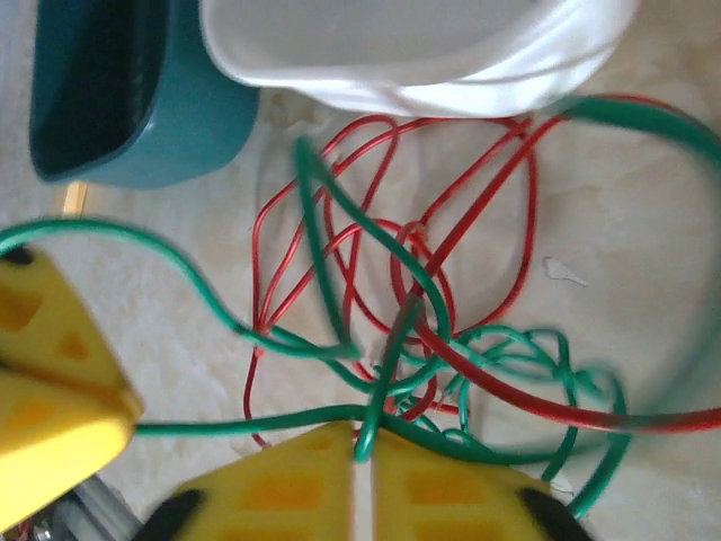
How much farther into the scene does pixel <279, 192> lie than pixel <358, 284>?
0.032 meters.
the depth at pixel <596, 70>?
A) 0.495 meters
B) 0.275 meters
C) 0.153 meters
C)
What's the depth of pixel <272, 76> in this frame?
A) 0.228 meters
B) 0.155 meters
B)
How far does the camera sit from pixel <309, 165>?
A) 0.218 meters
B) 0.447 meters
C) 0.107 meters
A)
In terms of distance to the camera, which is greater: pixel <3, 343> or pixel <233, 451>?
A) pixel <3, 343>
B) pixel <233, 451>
B)
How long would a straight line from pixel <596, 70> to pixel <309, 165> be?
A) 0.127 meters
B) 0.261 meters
A)
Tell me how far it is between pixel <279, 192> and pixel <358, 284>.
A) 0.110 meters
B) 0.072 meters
B)
